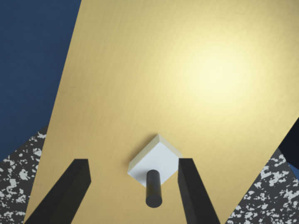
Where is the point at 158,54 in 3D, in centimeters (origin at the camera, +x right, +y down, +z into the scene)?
(1.4, -9.3, 25.9)

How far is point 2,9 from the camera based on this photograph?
1074 mm

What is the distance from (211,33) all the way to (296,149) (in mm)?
1101

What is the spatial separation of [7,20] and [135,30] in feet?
4.48

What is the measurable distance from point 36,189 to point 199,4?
45.3 cm

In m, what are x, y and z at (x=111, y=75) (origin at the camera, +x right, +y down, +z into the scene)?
(-0.064, -0.061, 0.268)

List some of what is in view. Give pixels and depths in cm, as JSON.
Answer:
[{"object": "cylinder", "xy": [153, 189], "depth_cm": 23.1}, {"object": "box", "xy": [156, 160], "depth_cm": 27.2}]

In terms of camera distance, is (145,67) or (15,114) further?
(15,114)

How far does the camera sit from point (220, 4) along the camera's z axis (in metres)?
0.24

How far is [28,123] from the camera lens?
128.9 cm

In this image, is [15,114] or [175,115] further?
[15,114]

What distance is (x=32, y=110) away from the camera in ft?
4.13

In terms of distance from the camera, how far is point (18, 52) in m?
1.15

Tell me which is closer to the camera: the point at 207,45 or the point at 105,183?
the point at 207,45

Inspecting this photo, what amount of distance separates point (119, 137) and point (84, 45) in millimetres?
167

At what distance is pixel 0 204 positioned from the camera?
1.112 feet

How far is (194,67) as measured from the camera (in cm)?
26.4

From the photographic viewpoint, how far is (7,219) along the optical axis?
0.35 m
